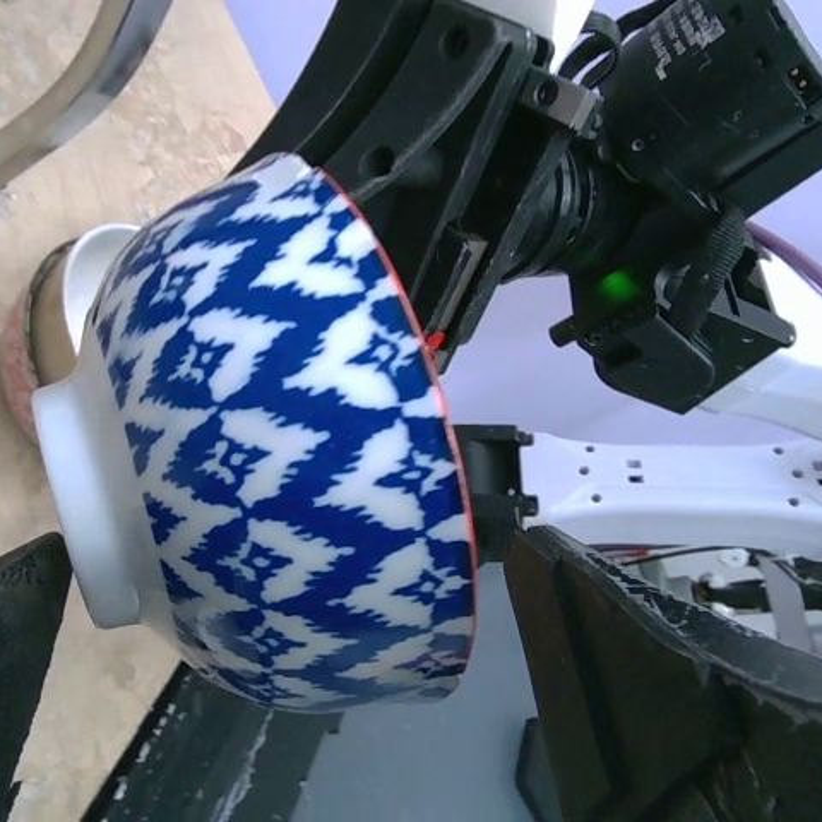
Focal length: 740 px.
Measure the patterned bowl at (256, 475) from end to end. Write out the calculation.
Physical size ≈ 9.1 cm
Endpoints: (180, 205), (321, 709)
Size in the image = sqrt((321 - 180)^2 + (709 - 205)^2) = 523 px
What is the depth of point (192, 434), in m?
0.108
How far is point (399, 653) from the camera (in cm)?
11.7
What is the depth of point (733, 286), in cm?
30.3
